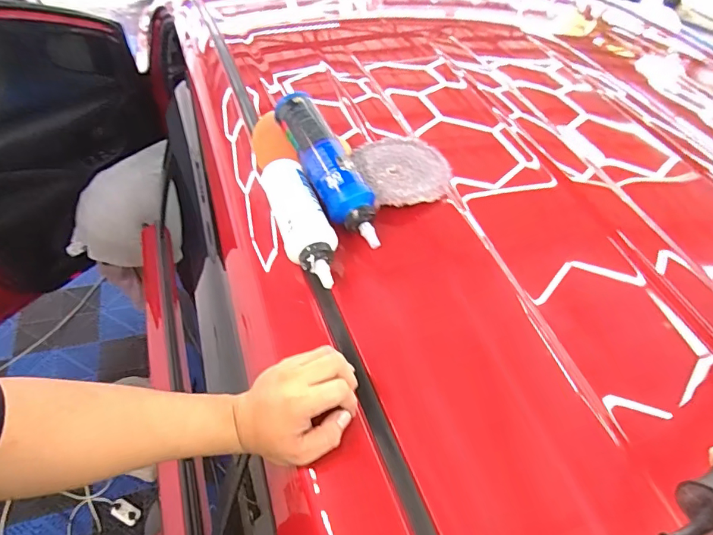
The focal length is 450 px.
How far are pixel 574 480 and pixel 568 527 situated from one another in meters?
0.048

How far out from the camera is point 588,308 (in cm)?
224.4

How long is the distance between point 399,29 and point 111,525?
2568 mm

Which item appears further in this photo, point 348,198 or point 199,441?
point 348,198

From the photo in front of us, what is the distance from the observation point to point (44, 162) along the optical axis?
5.792 ft

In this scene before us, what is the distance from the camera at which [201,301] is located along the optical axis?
7.475 feet

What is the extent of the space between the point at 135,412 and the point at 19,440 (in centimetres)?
8.0

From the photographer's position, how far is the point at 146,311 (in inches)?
83.29

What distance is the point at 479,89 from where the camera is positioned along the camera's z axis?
2525 millimetres

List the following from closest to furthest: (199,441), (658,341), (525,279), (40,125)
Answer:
(199,441)
(40,125)
(658,341)
(525,279)

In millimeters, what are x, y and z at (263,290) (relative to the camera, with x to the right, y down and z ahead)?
(-517, 131, 2508)

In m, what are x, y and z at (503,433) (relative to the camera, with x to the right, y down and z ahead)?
(0.152, 0.172, 0.468)

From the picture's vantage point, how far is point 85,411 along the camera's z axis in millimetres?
355

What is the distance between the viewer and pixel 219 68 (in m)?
2.118

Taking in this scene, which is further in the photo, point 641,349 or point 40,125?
point 641,349

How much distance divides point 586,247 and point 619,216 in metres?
0.206

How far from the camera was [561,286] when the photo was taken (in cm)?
232.6

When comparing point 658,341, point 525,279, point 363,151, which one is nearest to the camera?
point 363,151

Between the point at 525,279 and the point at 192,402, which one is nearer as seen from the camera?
the point at 192,402

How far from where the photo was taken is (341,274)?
23.92 inches

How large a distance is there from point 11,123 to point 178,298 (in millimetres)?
978

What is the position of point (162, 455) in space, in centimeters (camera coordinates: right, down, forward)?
(-16.8, 16.3, 38.7)

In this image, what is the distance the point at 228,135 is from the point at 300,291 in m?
0.929
